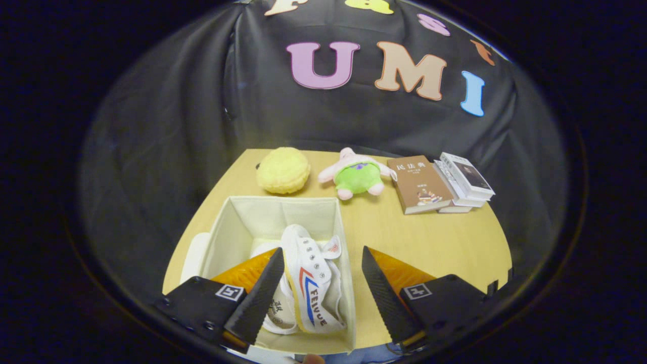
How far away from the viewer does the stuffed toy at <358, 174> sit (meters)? It's roughly 0.455 meters from the lens.
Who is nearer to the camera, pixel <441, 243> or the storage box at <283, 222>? the storage box at <283, 222>
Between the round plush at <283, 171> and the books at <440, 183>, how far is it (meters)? It's about 0.516 meters.
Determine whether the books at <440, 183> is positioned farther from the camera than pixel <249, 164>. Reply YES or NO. NO
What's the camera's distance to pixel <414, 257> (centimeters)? 35.2 centimeters.
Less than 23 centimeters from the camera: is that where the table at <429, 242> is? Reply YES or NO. NO
